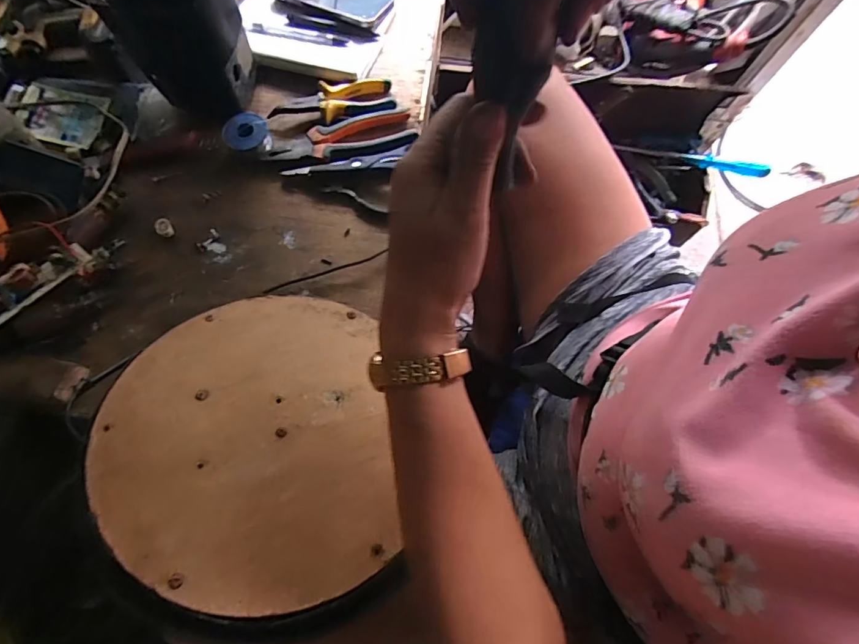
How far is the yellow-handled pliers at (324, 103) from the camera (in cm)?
56.2
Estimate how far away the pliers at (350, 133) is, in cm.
54.8
